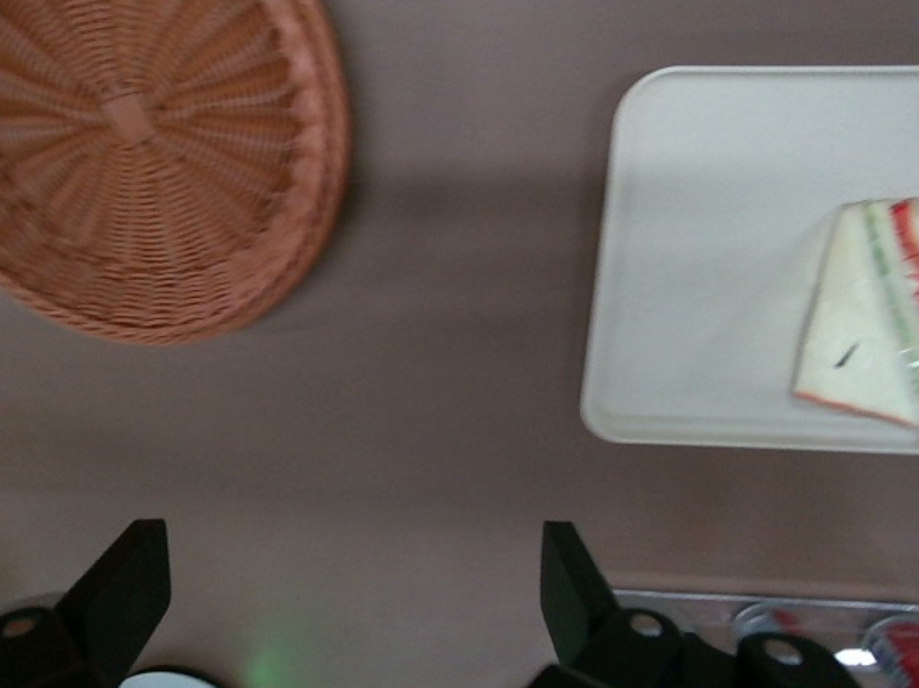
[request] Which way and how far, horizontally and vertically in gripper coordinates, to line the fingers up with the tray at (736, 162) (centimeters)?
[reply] Right 22.5 cm / up 11.5 cm
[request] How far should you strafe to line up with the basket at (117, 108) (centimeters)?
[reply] Left 17.7 cm
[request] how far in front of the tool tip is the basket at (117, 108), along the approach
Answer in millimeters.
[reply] 282 mm
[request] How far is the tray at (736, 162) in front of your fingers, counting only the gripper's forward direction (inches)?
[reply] 10.4 in
